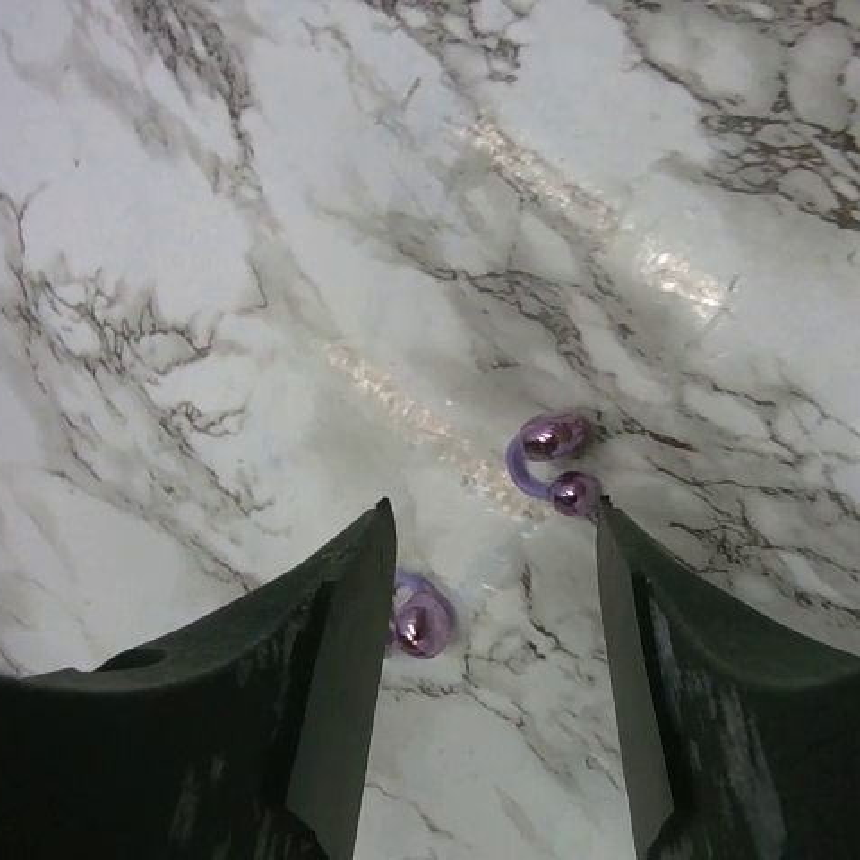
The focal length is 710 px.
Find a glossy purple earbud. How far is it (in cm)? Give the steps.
Position in the image: (420, 631)
Edges: (418, 656), (427, 579)
Span in the image = sqrt((427 - 418)^2 + (656 - 579)^2) = 78 px
Real span ≈ 2.3 cm
Distance = focal length * real span / span in the image = 710 * 2.3 / 78 = 20.9 cm
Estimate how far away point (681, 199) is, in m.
0.186
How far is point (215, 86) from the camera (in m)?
0.225
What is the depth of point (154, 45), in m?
0.231
